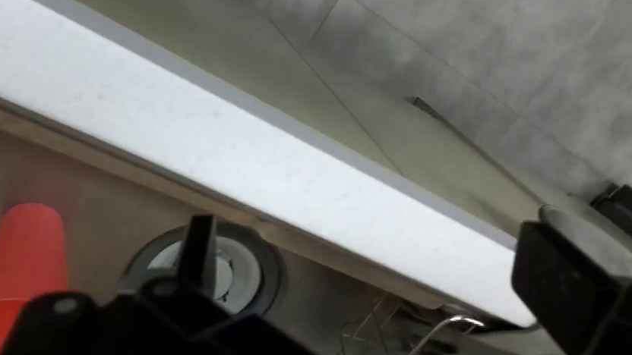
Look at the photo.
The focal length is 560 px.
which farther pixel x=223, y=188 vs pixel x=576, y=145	pixel x=576, y=145
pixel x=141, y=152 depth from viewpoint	31.9 centimeters
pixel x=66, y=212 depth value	53.9 centimeters
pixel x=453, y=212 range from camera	42.4 centimeters
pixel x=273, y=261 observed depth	66.7 centimeters
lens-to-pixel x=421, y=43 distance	133.0 centimeters
